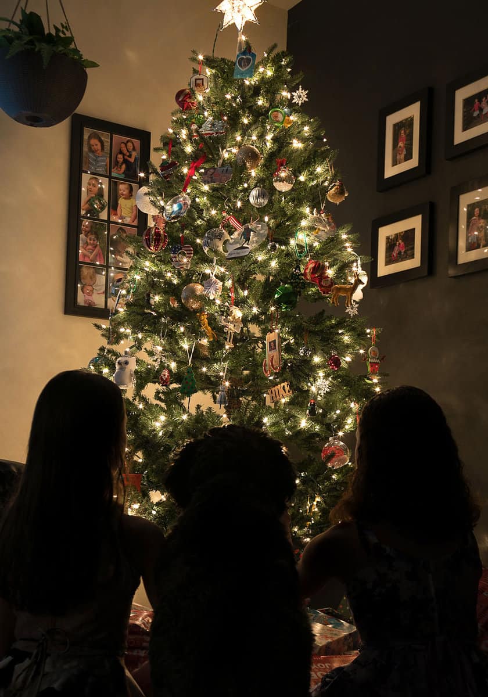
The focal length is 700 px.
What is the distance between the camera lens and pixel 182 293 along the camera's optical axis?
10.6 ft

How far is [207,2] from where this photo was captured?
4.95 m

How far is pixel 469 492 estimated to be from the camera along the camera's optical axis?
1546 millimetres

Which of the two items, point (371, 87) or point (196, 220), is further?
point (371, 87)

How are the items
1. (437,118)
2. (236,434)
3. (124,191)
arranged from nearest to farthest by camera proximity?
(236,434), (437,118), (124,191)

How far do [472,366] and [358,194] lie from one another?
1431mm

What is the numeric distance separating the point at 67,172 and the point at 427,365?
8.22 ft

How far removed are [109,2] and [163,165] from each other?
188 centimetres

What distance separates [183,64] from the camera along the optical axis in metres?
4.87

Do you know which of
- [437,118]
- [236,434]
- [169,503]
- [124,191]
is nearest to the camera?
[236,434]

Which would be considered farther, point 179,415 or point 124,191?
point 124,191

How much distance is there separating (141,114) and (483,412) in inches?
116

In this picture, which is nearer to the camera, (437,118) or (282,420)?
(282,420)

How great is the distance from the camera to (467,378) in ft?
11.7

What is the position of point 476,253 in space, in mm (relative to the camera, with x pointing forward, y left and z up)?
(3531, -1173, 479)

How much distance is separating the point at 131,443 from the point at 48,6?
2950 mm

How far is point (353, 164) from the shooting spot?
4.47 m

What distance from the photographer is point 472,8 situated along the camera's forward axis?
3.67 m

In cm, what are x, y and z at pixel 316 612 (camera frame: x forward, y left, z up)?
(288, -30, -109)

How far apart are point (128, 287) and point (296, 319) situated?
2.72 feet

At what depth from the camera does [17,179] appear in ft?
13.9

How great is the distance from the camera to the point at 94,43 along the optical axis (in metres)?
4.51

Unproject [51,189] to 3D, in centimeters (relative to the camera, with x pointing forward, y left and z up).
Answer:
(435, 119, 99)
